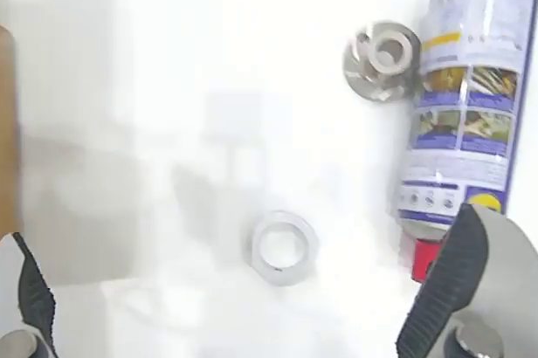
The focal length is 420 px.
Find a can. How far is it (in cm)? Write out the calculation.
Location: (470, 105)
Edges: (412, 114), (517, 129)
Span in pixels = √((517 − 412)² + (129 − 114)²) = 106 px
True span ≈ 6.1 cm
Distance = focal length × true span ÷ span in pixels = 420 × 6.1 ÷ 106 = 24.2 cm
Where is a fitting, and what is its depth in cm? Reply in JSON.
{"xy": [381, 62], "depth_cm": 29.4}
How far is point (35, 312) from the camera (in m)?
0.097
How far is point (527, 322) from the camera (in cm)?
7.8
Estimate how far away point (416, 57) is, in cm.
29.2
